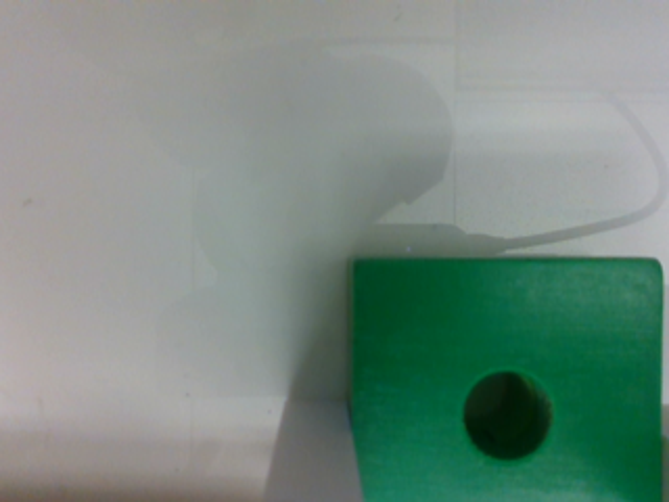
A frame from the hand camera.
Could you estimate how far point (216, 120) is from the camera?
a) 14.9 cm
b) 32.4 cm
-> a
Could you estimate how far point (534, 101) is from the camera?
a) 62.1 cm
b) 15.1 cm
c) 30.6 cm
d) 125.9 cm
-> b
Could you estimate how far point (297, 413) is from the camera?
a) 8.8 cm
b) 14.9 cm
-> b
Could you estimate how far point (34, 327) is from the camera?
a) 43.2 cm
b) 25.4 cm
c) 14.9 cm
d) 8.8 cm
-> c
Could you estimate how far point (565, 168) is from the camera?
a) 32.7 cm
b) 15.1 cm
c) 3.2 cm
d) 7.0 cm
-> b
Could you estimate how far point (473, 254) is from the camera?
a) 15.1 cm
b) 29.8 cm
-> a
